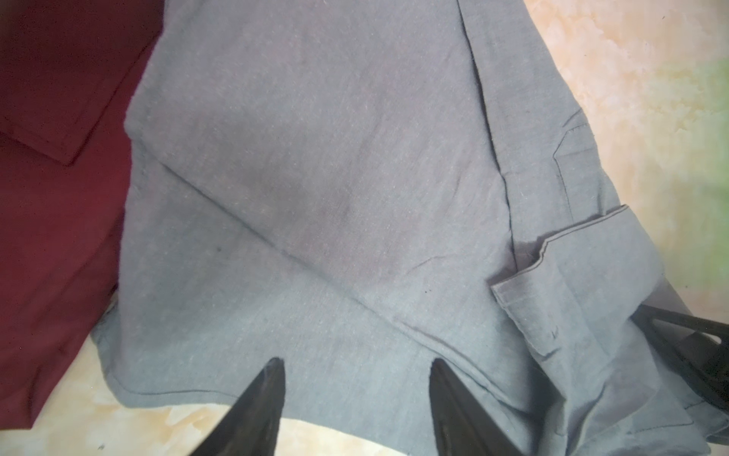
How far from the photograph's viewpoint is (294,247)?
175mm

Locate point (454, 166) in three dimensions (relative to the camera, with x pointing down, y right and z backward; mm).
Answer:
(-47, 82, -209)

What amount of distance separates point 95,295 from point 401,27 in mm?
248

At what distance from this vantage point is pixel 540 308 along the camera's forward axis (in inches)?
8.67

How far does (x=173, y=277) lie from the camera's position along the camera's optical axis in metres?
0.148

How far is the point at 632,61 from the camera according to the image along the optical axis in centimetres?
27.9

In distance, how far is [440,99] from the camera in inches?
8.08

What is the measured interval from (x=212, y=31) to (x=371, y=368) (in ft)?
0.755

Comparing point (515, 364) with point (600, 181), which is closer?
point (515, 364)

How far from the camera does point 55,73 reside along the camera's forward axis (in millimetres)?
116

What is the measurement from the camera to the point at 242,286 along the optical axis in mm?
166

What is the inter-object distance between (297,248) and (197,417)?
0.382ft

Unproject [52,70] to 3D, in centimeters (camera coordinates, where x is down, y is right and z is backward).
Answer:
(-6.7, -13.7, -11.5)

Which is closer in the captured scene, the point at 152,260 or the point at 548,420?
the point at 152,260

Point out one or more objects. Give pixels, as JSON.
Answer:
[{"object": "maroon cloth", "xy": [51, 197]}]

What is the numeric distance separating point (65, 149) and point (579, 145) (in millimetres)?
385

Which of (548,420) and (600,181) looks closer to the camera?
(548,420)

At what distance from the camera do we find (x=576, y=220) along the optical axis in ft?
0.818
